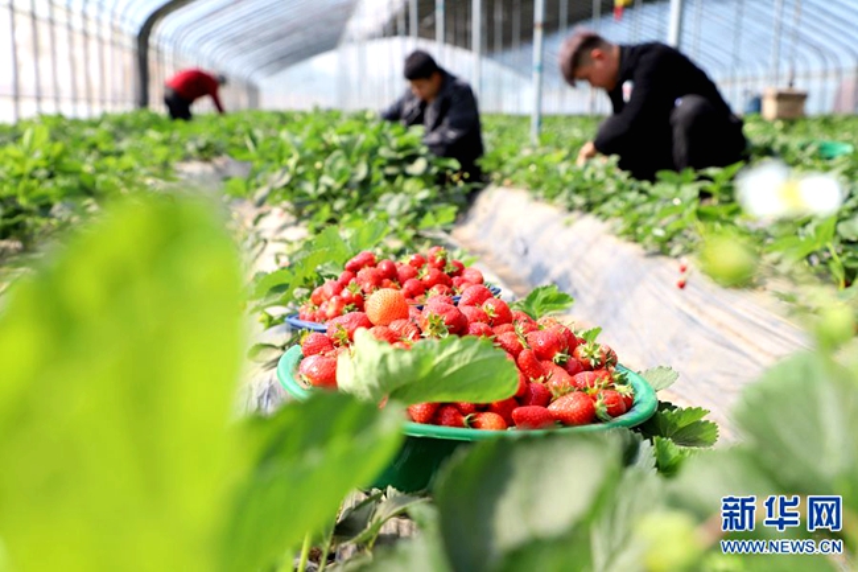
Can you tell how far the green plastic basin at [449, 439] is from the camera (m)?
around 1.138 m

